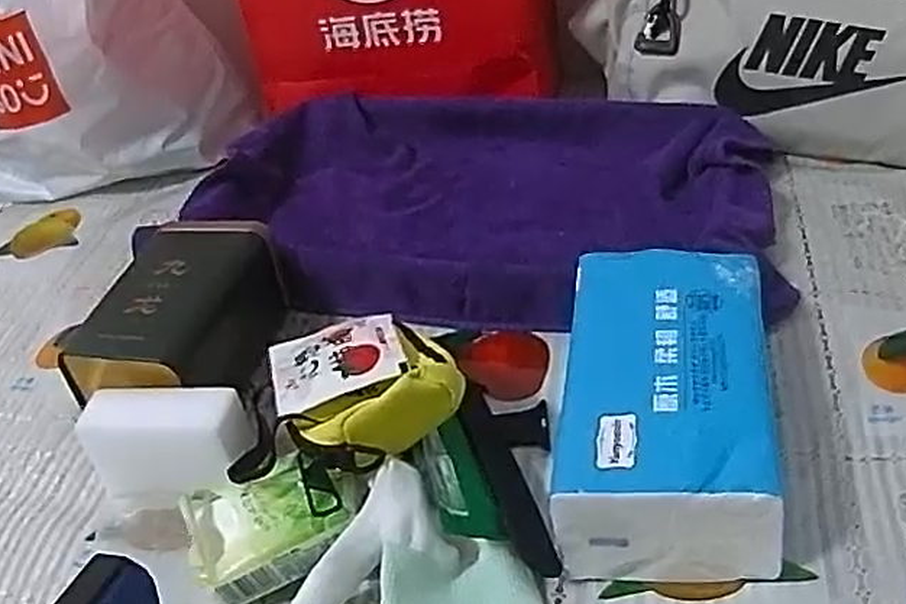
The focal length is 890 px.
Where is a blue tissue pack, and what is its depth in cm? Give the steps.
Pixel: (670, 410)
Endpoints: (554, 413), (775, 415)
Size in the image = √((775 − 554)² + (415 − 413)²) = 221 px
Actual size ≈ 8.8 cm
Distance from the camera = focal length × actual size / size in the image = 890 × 8.8 / 221 = 35.4 cm
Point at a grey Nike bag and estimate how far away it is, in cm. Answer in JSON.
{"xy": [822, 41], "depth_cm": 56.3}
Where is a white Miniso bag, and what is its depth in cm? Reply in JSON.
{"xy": [41, 5], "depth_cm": 54.0}
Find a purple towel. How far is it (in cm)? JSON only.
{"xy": [489, 200], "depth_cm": 59.0}
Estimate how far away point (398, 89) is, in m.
0.661
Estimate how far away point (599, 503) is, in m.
0.323
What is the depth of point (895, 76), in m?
0.557
